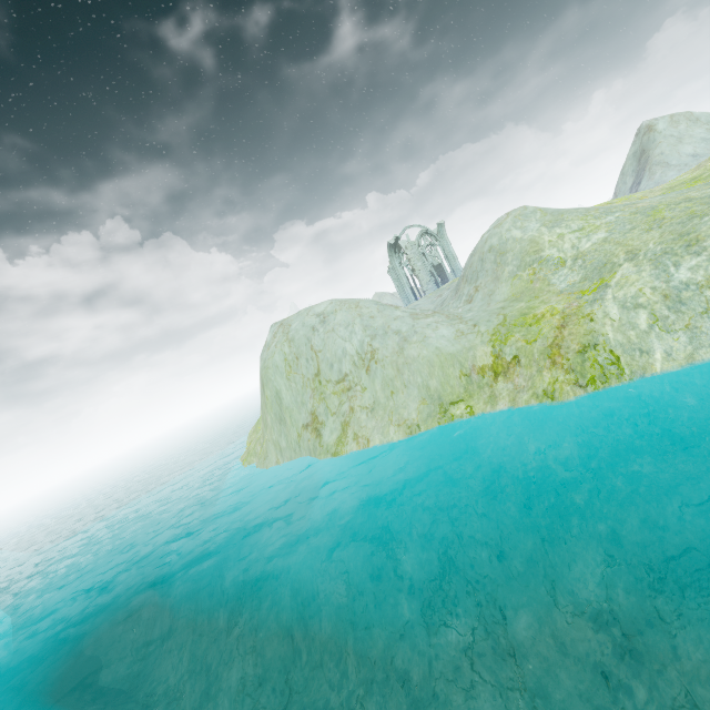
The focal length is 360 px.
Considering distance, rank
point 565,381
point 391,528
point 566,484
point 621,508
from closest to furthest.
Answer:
point 621,508 → point 566,484 → point 565,381 → point 391,528

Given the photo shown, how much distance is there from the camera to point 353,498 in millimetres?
16031

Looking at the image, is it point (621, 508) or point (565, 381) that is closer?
point (621, 508)

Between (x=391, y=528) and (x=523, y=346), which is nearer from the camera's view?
(x=391, y=528)

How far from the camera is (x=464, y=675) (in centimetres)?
998

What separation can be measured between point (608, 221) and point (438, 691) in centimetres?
1978

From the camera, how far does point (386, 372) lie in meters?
18.7

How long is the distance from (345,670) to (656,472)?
11.8 metres

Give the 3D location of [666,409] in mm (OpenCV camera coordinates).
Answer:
(9526, 1681, 10867)

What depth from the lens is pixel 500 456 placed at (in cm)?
1333

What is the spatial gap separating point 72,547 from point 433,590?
4594 cm

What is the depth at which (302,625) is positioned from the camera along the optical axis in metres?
14.1

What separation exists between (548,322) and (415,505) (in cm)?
919

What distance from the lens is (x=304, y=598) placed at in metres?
14.4

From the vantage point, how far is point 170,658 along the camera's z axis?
18.3m

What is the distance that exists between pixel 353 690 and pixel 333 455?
30.4ft

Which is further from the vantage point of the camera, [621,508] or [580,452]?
[580,452]

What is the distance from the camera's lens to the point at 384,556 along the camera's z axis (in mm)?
13320

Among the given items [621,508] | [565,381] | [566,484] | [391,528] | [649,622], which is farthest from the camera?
[391,528]

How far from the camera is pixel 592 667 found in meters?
9.00

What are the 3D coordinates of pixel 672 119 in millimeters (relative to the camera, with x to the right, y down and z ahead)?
(43591, -32332, 48688)

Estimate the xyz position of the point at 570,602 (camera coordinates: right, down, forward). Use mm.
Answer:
(6083, 6990, 10008)

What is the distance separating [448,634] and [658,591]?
5.72 metres
